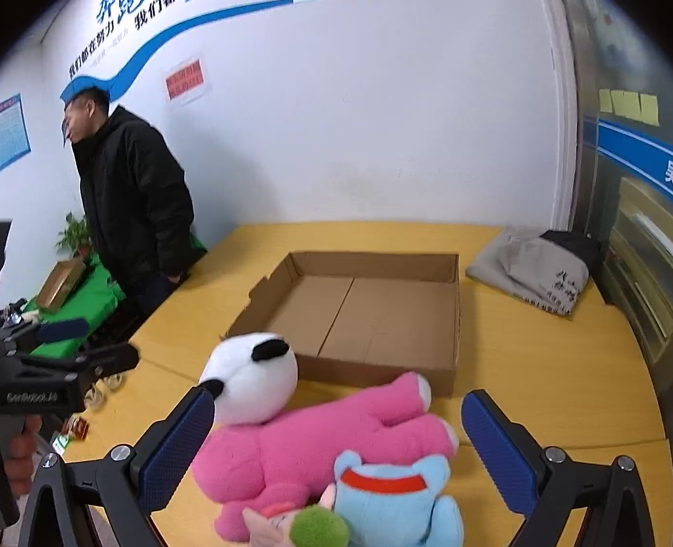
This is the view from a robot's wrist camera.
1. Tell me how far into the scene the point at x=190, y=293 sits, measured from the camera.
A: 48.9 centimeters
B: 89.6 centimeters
B
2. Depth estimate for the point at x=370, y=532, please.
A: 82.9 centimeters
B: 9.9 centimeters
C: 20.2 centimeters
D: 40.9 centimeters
C
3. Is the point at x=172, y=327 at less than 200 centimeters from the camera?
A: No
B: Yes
B
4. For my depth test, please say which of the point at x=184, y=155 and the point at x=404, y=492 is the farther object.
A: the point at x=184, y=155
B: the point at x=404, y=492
A
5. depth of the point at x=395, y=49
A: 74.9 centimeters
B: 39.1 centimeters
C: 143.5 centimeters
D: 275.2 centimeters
A
